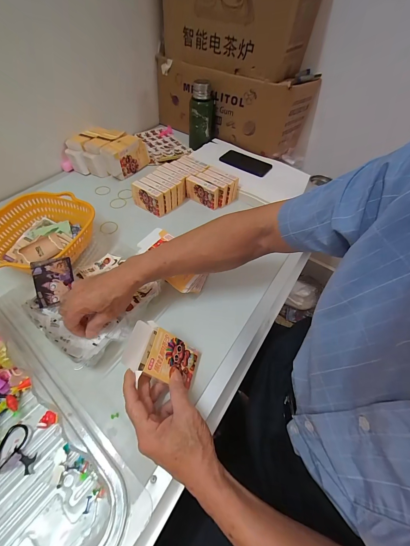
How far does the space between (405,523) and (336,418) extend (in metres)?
0.086

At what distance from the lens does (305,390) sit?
327 millimetres

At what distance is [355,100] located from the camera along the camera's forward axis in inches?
41.73

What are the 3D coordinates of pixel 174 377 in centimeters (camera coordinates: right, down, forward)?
(-4.6, 15.0, 35.9)

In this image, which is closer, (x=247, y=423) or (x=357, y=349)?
(x=357, y=349)

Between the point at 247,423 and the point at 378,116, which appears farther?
the point at 378,116

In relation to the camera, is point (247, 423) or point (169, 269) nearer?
point (169, 269)

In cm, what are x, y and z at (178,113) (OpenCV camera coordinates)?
(-11.8, -68.3, 99.8)

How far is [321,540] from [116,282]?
0.381 metres

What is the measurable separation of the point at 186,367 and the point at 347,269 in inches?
10.57

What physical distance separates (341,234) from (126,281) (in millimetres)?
291

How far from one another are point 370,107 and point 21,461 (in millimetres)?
1661

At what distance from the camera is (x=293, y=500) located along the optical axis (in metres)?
0.421

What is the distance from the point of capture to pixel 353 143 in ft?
3.926

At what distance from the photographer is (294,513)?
411 millimetres

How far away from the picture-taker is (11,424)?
349 mm

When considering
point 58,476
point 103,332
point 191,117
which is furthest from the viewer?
point 191,117

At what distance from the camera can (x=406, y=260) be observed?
0.226m

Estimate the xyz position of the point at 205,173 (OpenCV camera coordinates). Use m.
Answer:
(-0.002, -0.287, 0.677)

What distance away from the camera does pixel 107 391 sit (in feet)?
1.263

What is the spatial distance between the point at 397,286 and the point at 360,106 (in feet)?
4.189

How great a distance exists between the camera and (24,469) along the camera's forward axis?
0.323m

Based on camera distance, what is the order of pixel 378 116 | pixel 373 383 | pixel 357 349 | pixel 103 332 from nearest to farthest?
pixel 373 383, pixel 357 349, pixel 103 332, pixel 378 116
